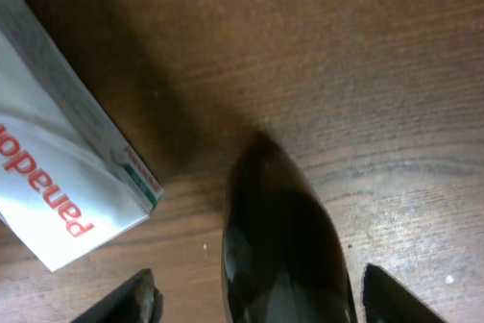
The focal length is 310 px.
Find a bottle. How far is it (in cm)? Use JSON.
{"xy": [289, 303], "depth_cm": 5.9}
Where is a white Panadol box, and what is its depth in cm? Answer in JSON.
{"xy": [39, 153], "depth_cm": 10.8}
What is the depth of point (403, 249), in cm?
15.7
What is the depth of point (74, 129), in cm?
10.7
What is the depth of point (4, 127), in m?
0.105
